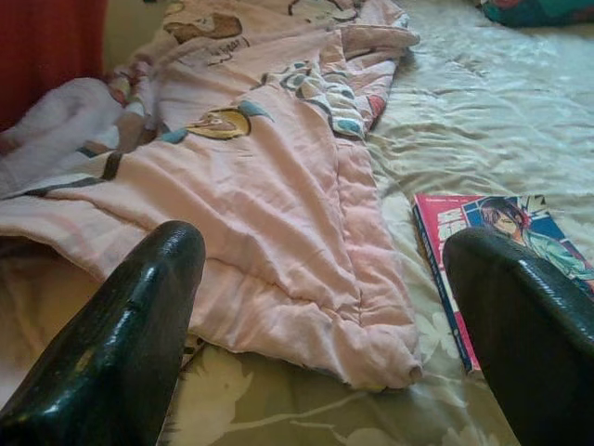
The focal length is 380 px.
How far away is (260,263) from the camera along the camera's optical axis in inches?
10.88

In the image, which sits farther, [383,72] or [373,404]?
[383,72]

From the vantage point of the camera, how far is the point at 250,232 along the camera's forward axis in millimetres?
286

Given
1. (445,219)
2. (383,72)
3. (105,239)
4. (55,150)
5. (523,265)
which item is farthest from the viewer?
(383,72)

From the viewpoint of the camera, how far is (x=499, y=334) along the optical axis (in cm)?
7.6

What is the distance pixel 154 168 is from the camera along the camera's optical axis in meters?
0.295

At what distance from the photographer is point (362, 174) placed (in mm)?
398

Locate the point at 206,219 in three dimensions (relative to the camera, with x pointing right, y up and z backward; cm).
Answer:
(-6.7, 0.2, -27.9)

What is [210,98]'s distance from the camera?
544 mm

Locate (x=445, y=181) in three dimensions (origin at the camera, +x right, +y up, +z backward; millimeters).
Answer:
(185, 50, -450)

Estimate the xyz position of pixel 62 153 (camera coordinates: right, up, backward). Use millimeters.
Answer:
(-204, 61, -323)

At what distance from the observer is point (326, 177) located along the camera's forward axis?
0.380 meters

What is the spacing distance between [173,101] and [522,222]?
1.547 feet

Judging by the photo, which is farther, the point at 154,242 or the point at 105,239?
the point at 105,239

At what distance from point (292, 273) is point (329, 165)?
0.155m

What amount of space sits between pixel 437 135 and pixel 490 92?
0.241 m

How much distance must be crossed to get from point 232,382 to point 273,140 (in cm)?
24.8

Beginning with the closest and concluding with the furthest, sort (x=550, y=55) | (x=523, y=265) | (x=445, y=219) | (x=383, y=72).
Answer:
(x=523, y=265), (x=445, y=219), (x=383, y=72), (x=550, y=55)

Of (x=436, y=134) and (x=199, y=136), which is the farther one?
(x=436, y=134)

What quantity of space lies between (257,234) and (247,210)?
0.029 metres

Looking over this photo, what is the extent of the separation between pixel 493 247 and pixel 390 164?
408 millimetres

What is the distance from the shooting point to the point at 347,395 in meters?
0.251

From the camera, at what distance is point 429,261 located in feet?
1.128
